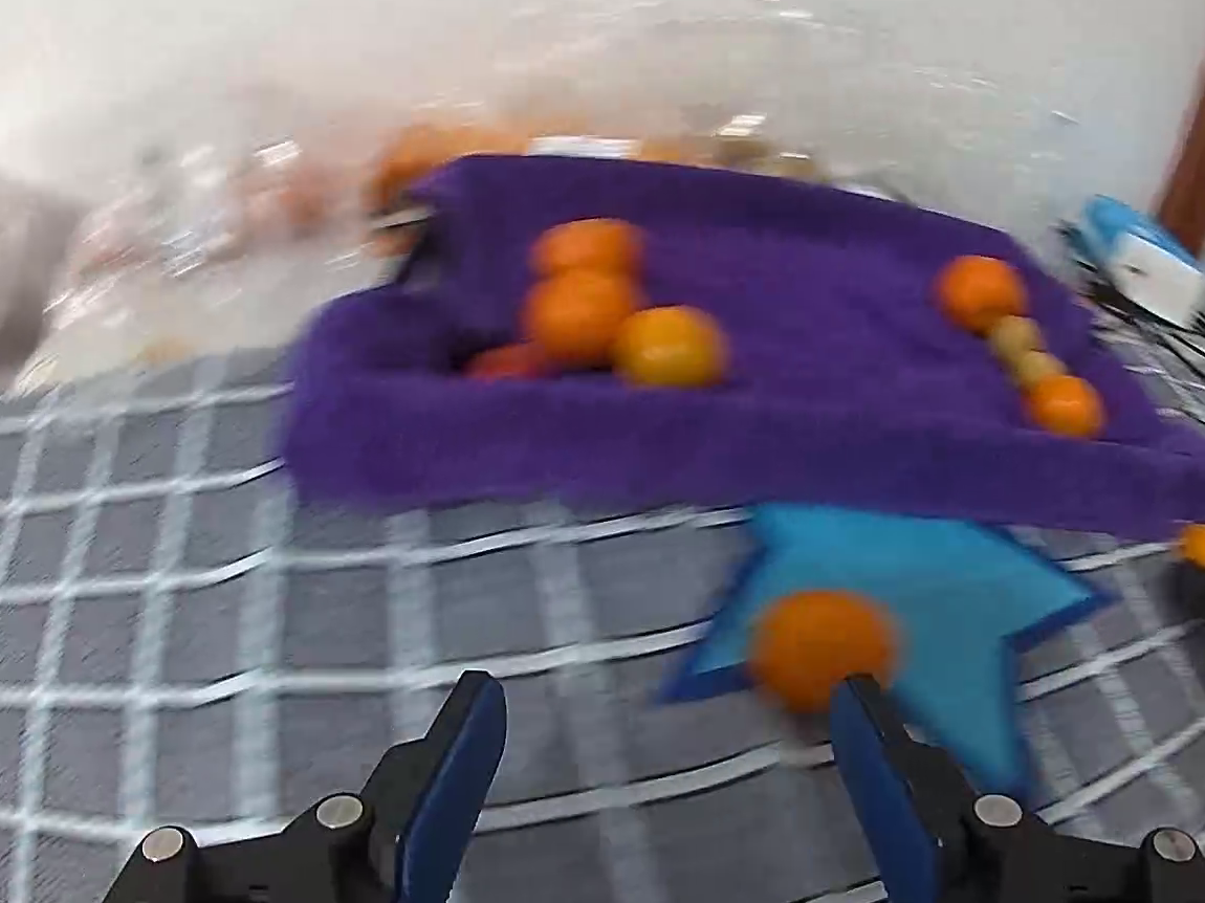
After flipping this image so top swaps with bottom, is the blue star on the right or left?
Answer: right
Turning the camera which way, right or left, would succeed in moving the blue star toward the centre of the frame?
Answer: right
